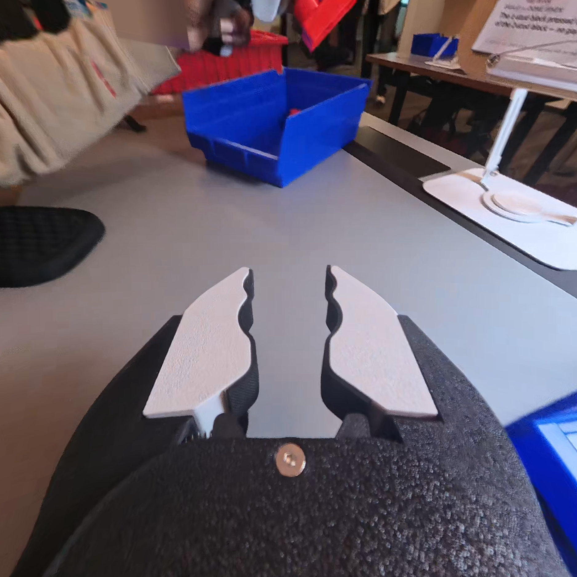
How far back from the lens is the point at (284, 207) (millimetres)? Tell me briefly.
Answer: The estimated depth of the point at (284, 207) from the camera is 370 mm.
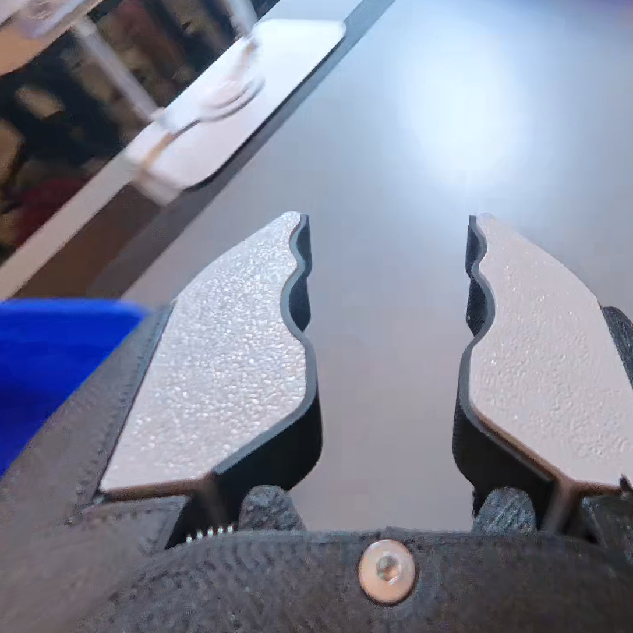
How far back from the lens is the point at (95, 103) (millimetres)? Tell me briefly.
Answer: The estimated depth of the point at (95, 103) from the camera is 2118 mm.
